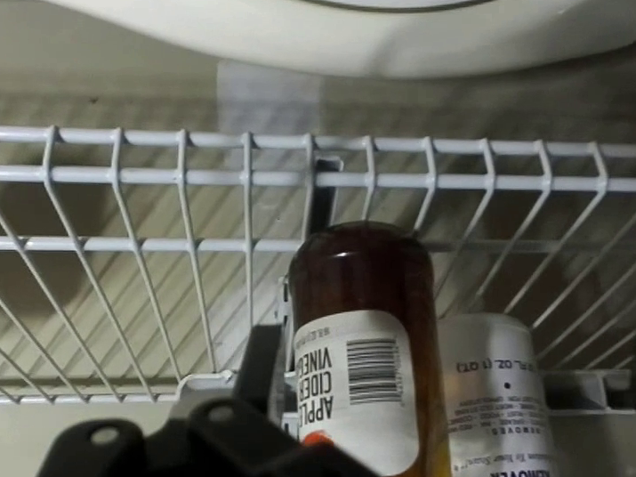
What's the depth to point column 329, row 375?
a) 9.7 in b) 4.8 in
a) 9.7 in
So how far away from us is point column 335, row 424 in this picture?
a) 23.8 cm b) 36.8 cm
a) 23.8 cm
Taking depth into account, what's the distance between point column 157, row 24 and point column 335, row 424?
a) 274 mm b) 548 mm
a) 274 mm
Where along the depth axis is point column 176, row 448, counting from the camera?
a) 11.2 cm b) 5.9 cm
a) 11.2 cm
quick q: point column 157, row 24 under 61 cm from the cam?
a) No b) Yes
b) Yes
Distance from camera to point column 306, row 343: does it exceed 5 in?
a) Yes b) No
a) Yes
